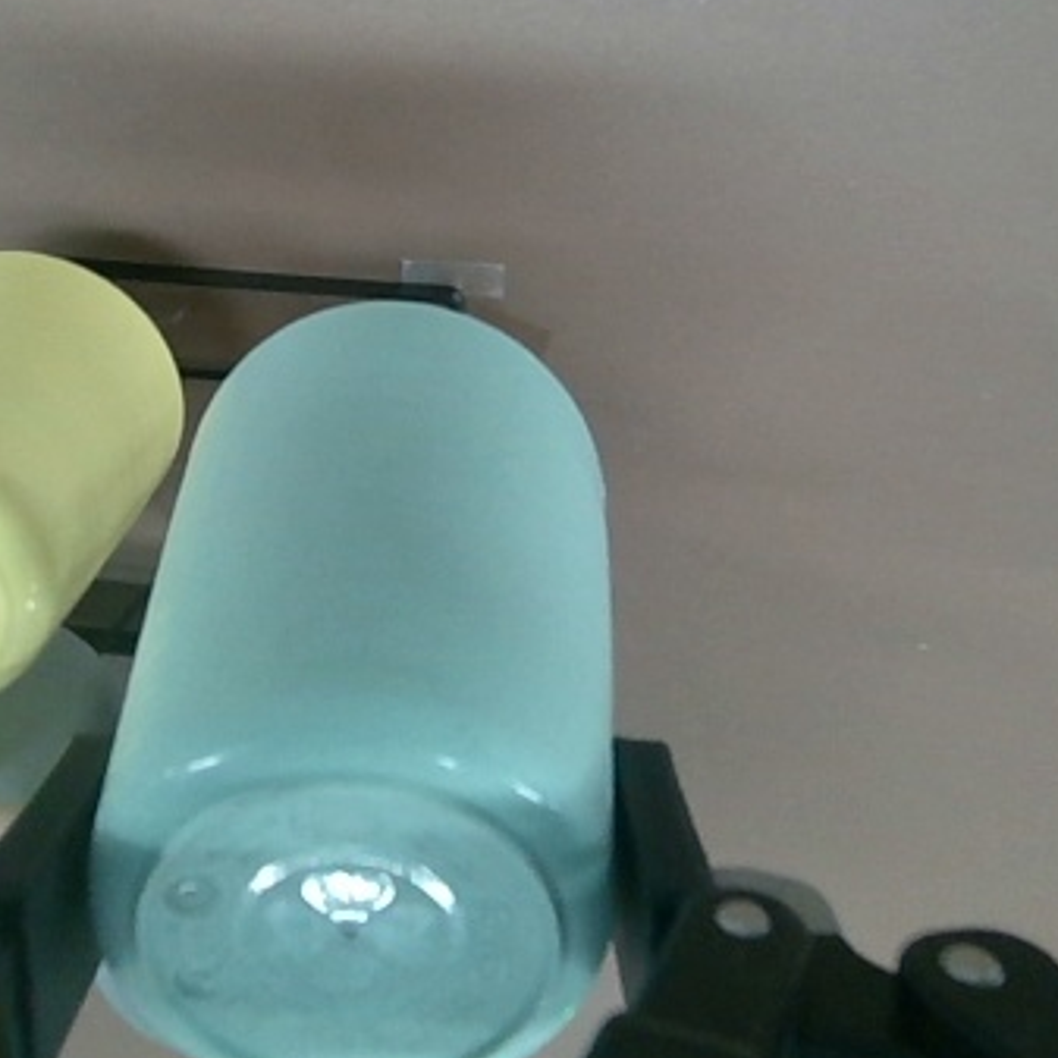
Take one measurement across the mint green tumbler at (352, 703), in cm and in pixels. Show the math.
Real span ≈ 5.7 cm
Endpoints: (127, 703), (610, 703)
Apparent span = 610 - 127 = 483 px
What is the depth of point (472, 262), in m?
0.36
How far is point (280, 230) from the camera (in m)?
0.36
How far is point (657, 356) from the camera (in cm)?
36.8
